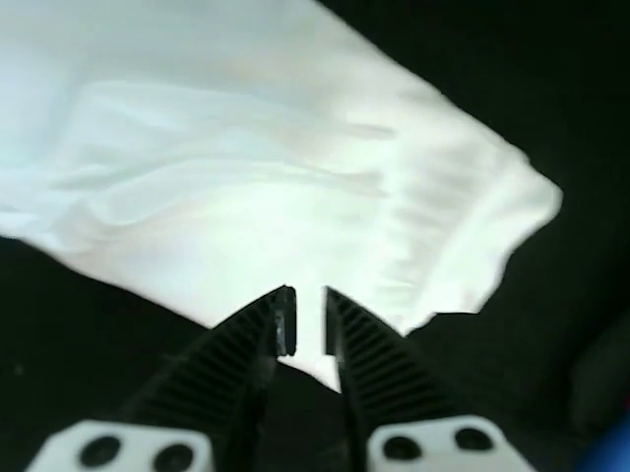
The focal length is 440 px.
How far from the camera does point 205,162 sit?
0.564 feet

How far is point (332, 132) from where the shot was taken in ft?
0.56

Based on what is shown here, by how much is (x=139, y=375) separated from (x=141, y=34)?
143 mm

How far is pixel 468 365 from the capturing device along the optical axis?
0.673ft

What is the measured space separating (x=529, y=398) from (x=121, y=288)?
0.630 feet

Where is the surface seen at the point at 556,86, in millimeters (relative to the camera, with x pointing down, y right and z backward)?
(-57, 85, -168)

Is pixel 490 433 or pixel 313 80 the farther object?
pixel 313 80

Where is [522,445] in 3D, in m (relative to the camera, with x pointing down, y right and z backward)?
(0.104, 0.095, -0.220)

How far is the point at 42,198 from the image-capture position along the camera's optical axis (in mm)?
171

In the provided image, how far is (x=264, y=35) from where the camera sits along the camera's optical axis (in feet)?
0.53

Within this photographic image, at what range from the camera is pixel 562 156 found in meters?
0.18

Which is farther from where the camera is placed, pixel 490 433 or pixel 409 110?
pixel 409 110

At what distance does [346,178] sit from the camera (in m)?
0.18

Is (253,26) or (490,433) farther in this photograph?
(253,26)

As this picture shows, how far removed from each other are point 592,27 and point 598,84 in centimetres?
2.1

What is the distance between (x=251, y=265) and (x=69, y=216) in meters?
0.07

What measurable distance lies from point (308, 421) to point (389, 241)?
9.7cm

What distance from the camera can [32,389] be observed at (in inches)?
8.00

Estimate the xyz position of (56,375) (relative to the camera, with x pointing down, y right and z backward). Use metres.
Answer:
(0.063, -0.124, -0.201)

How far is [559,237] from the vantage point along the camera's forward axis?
18.6 cm

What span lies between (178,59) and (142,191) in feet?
0.17
